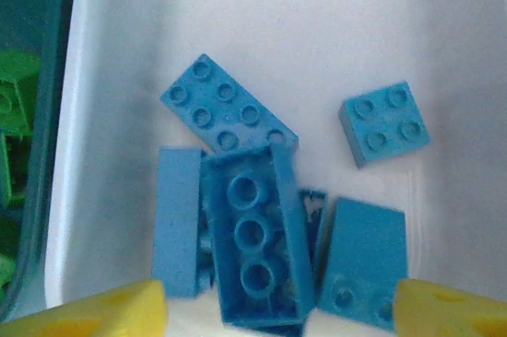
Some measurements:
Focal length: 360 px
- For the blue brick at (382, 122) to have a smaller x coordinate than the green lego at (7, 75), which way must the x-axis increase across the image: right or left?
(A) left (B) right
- (A)
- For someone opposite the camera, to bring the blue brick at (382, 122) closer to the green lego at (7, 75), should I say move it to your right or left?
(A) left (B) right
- (B)
